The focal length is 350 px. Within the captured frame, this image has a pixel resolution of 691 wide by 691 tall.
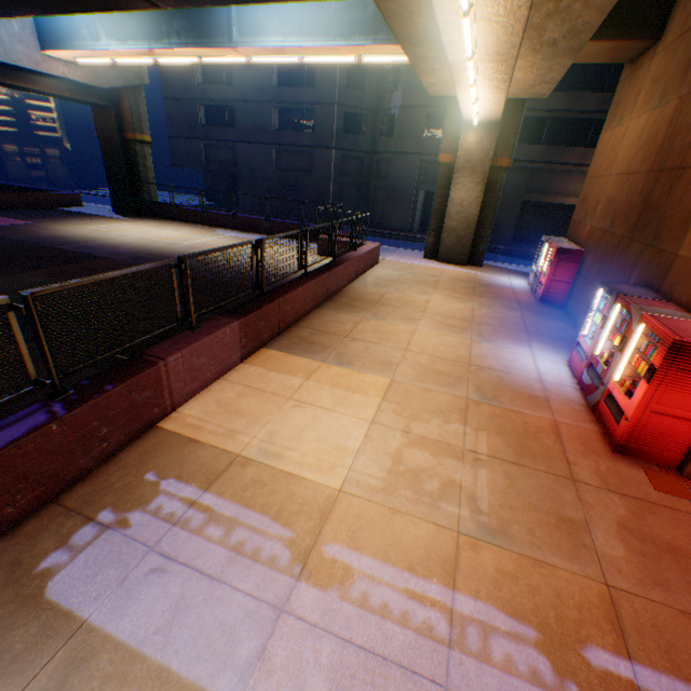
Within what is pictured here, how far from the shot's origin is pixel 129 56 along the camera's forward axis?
50.9ft

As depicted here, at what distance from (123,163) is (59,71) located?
564 centimetres

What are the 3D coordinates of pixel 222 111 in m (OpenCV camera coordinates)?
(-10.91, -20.80, 30.75)

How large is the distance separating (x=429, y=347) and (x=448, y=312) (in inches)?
116

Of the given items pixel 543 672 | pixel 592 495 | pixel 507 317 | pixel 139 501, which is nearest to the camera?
pixel 543 672

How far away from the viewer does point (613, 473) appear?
5129 mm

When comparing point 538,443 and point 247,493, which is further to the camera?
point 538,443

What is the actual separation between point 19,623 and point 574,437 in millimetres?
7267

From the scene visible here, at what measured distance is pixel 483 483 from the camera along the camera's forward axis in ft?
15.6

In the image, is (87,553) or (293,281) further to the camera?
(293,281)

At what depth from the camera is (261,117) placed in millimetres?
29047

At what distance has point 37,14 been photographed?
1160cm

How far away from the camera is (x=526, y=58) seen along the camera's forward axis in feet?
30.1

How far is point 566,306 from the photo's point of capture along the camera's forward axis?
12.2 metres

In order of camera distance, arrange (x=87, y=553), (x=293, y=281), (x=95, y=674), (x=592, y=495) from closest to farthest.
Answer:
1. (x=95, y=674)
2. (x=87, y=553)
3. (x=592, y=495)
4. (x=293, y=281)

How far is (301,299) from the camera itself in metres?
9.25

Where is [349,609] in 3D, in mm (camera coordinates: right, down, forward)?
(35, 2470, 3232)

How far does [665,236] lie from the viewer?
23.0ft

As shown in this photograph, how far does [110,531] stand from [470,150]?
18023 millimetres

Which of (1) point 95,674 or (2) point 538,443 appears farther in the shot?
(2) point 538,443

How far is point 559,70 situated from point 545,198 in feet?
57.1

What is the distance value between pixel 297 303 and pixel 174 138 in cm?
3323

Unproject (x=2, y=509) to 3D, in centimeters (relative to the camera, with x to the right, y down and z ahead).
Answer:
(-349, 167, 352)
